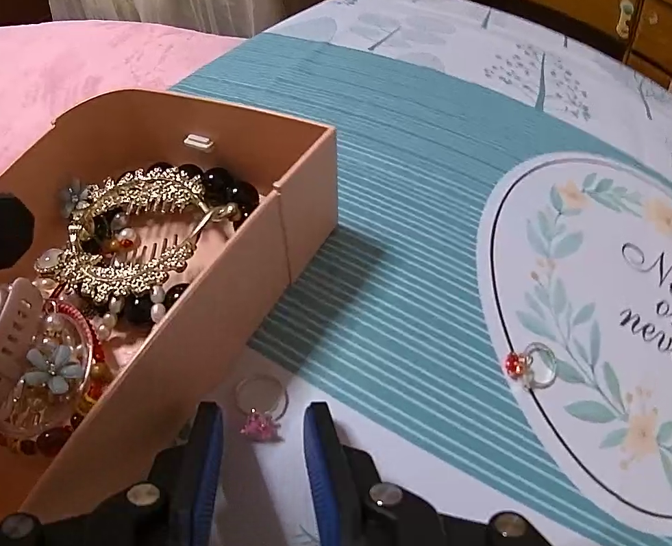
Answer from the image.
From the camera's viewpoint, the closer of the box at [302, 217] and the spot at [252, 510] is the spot at [252, 510].
Of the spot at [49, 488] and the spot at [622, 314], the camera is closer to the spot at [49, 488].
distance from the box at [302, 217] to the spot at [49, 488] is roughly 0.114m
